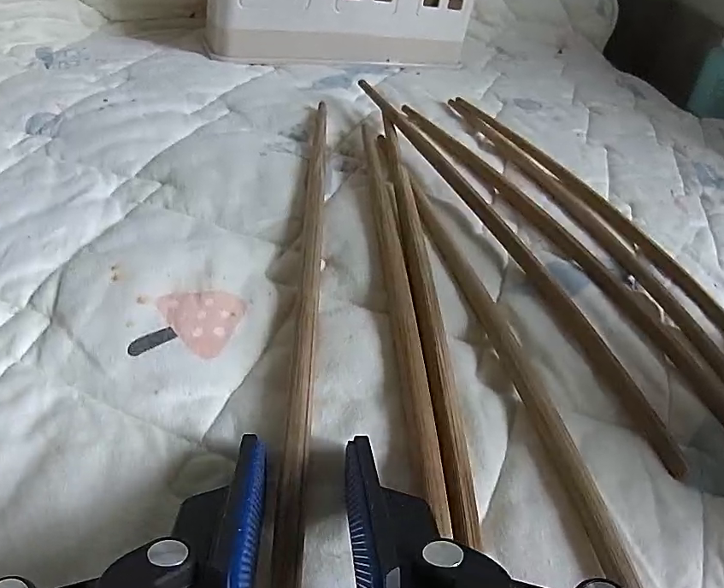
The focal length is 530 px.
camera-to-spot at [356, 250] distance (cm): 19
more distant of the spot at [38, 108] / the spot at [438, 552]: spot at [38, 108]
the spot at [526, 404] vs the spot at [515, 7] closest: spot at [526, 404]
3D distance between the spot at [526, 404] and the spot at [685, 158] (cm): 33
